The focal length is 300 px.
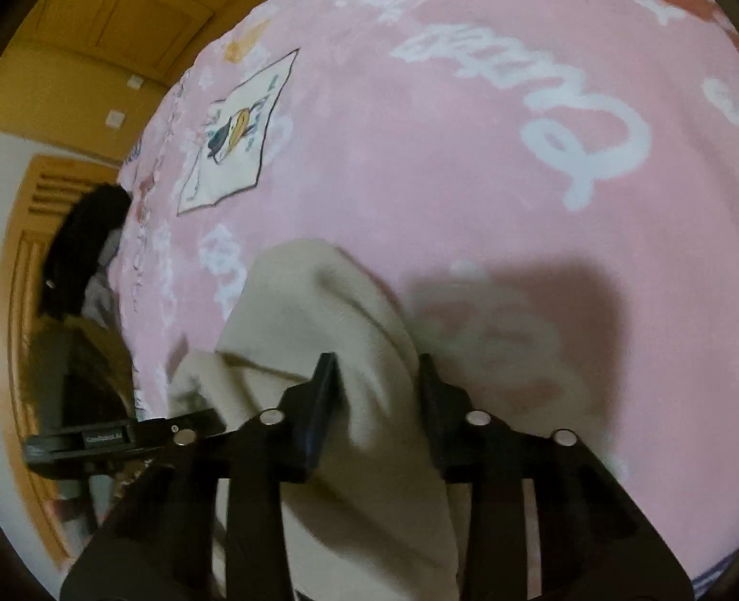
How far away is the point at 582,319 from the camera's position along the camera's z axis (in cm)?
9.1

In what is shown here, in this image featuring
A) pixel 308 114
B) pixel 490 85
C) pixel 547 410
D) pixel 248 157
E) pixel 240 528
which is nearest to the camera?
pixel 240 528

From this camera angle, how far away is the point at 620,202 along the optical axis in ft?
0.273

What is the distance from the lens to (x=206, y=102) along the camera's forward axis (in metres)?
0.346

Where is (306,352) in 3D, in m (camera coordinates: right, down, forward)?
(-0.029, 0.024, 0.132)

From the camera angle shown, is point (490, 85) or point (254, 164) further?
point (254, 164)

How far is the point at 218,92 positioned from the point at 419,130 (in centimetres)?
39.0

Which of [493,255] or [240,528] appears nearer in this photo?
[240,528]

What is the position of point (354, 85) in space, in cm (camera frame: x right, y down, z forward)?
(-1.2, -15.1, 16.9)

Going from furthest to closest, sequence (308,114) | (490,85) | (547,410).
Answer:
(308,114), (490,85), (547,410)

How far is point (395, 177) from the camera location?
0.469 ft

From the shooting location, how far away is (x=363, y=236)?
0.492 feet

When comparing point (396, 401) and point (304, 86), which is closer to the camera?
point (396, 401)

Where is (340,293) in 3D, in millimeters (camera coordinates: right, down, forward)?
(-13, -3, 134)

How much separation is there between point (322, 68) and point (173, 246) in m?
0.267

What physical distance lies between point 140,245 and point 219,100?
304mm

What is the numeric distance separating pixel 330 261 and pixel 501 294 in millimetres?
79

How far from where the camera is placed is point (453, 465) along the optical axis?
2.41 inches

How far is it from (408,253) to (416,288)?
0.017 metres

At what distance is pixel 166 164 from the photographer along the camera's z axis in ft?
1.336

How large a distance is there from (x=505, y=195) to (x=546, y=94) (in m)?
0.064

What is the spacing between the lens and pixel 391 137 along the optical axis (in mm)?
147

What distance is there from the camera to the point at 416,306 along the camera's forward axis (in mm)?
130
